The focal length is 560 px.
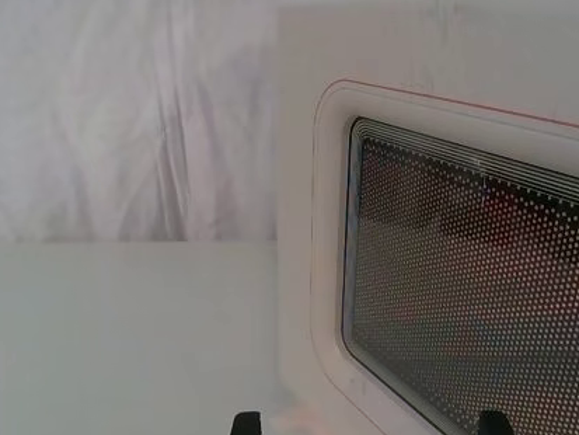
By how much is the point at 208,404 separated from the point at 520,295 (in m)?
0.246

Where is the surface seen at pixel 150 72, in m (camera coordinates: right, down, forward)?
(-0.154, -0.162, 0.641)

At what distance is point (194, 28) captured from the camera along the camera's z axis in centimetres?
62.8

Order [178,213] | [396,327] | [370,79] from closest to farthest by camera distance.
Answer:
1. [370,79]
2. [396,327]
3. [178,213]

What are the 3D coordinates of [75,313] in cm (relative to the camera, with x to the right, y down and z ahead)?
(-18.2, 8.3, 48.7)

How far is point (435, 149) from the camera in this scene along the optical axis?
8.30 inches

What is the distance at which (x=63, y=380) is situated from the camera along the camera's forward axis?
398 mm

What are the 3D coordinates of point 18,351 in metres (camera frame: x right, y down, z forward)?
(-0.204, 0.102, 0.433)

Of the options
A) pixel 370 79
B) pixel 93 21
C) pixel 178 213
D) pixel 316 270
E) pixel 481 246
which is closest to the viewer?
pixel 481 246

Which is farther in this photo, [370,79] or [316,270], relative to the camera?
[316,270]

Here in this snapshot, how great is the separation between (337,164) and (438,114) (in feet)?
0.261

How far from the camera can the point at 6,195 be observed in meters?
0.681

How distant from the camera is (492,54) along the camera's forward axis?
17.1cm

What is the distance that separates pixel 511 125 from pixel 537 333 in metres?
0.073

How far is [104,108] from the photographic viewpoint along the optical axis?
652mm

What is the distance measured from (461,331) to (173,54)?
0.515m

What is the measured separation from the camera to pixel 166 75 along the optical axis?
64.2 cm

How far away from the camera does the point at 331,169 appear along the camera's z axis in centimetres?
27.5

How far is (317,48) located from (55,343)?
32.0 cm

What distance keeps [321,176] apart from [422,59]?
0.315 feet

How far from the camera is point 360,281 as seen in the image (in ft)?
0.899

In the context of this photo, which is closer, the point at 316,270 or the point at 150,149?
the point at 316,270

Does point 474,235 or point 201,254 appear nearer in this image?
point 474,235
